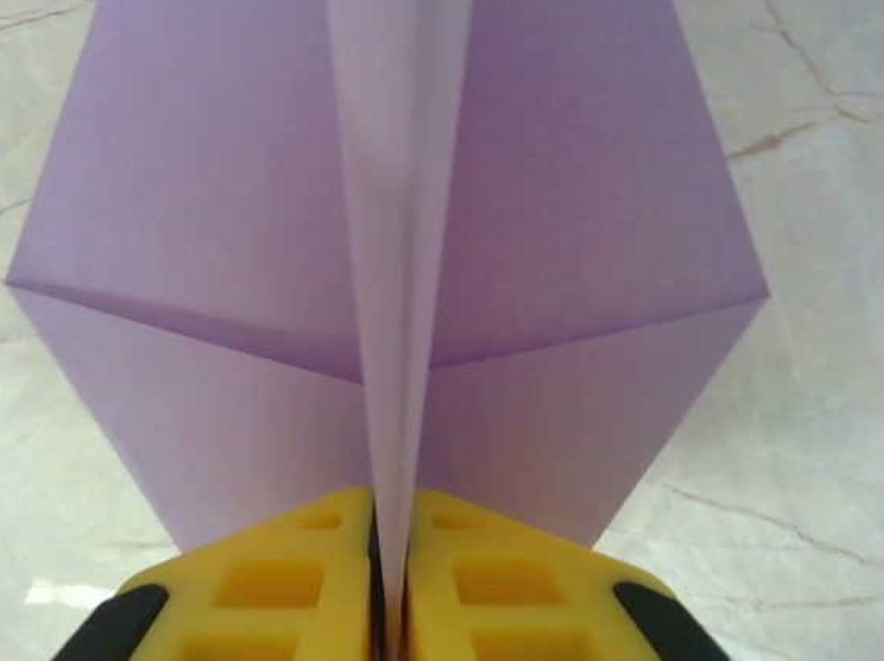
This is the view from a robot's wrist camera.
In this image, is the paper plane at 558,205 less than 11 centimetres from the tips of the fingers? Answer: yes
